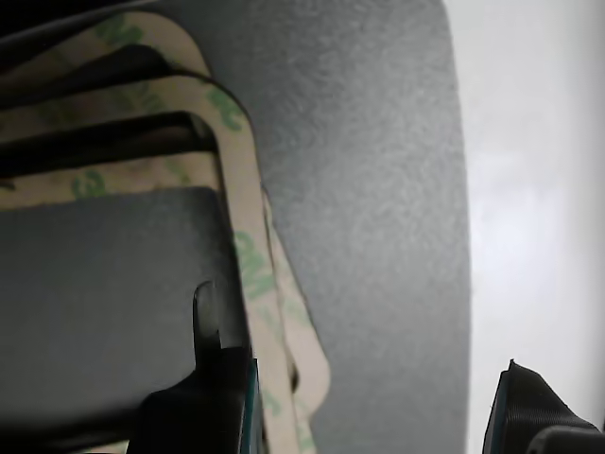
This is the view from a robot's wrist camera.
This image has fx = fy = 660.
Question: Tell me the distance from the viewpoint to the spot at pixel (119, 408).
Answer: 25.8 cm.

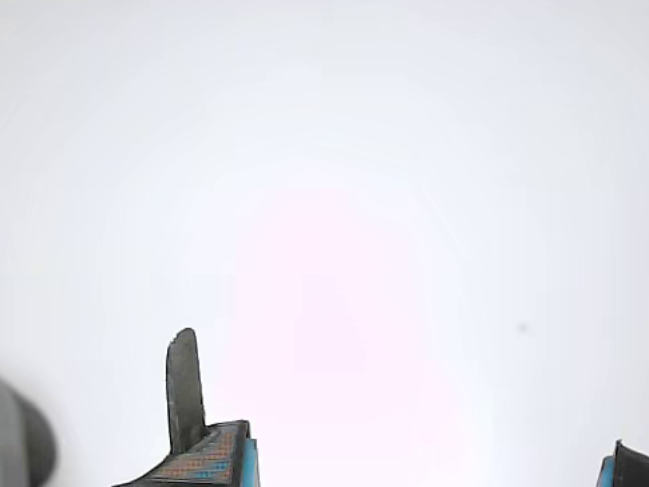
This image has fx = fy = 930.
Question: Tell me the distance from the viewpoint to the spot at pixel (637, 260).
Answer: 37.7 cm.

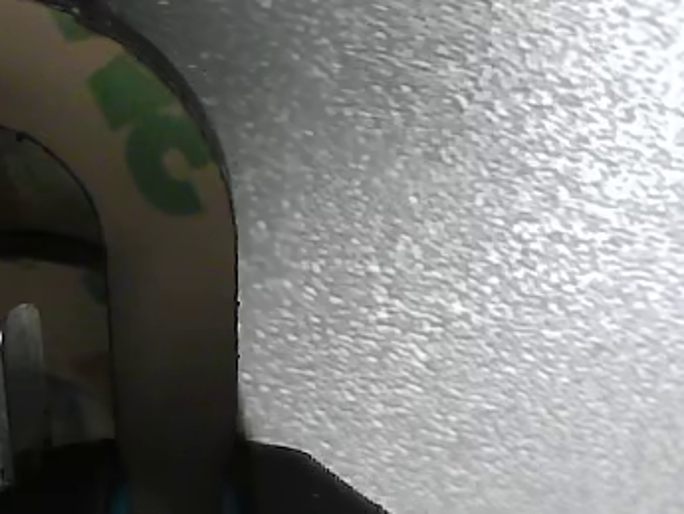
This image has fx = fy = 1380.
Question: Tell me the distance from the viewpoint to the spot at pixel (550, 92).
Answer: 14.2 cm.

